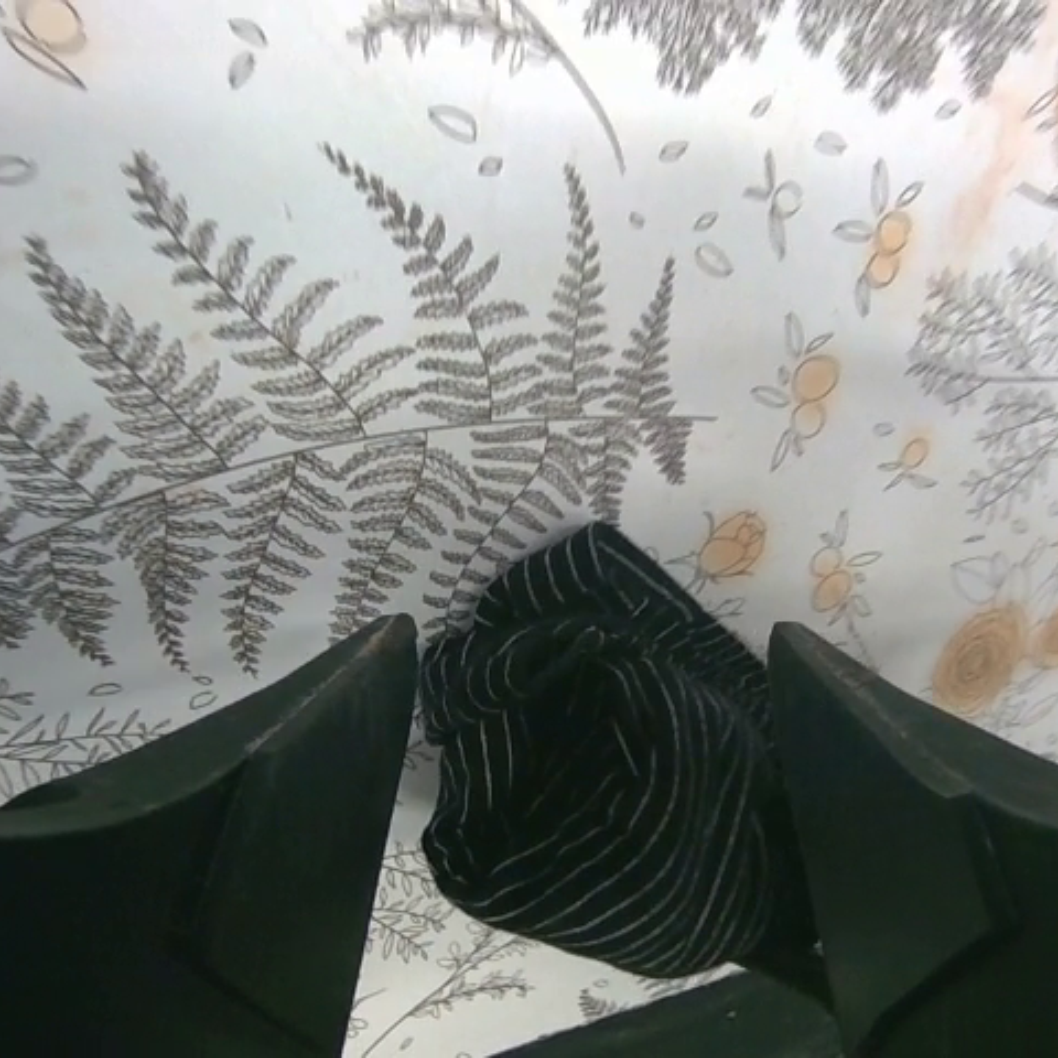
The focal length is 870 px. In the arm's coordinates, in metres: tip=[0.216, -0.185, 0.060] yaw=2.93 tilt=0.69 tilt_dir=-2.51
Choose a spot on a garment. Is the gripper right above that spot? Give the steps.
Garment: pixel (611, 821)
Where the gripper would land: (498, 557)
Error right in the picture: about 0.003 m
Error up in the picture: about -0.038 m
Picture right, in the arm's axes = (cos(yaw), sin(yaw)) = (cos(2.93), sin(2.93)) = (-0.978, 0.210)
Picture up, in the arm's axes = (-sin(yaw), cos(yaw)) = (-0.210, -0.978)
Move = error right * picture right + error up * picture up = 0.003 * (-0.978, 0.210) + (-0.038) * (-0.210, -0.978) = (0.005, 0.038) m
Target = tip + move = (0.216, -0.185) + (0.005, 0.038) = (0.221, -0.147) m
Length of the move = sqrt(0.005^2 + 0.038^2) = 0.038 m
Lined up (within 0.02 m)? 0.038 >= 0.02, so no
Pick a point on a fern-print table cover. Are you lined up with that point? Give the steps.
Fern-print table cover: pixel (907, 309)
Where the gripper would land: (498, 557)
Error right in the picture: about 0.105 m
Error up in the picture: about 0.046 m
Picture right, in the arm's axes = (cos(yaw), sin(yaw)) = (cos(2.93), sin(2.93)) = (-0.978, 0.210)
Picture up, in the arm's axes = (-sin(yaw), cos(yaw)) = (-0.210, -0.978)
Move = error right * picture right + error up * picture up = 0.105 * (-0.978, 0.210) + 0.046 * (-0.210, -0.978) = (-0.112, -0.023) m
Target = tip + move = (0.216, -0.185) + (-0.112, -0.023) = (0.104, -0.208) m
Length of the move = sqrt((-0.112)^2 + (-0.023)^2) = 0.114 m
Lined up (within 0.02 m)? 0.114 >= 0.02, so no
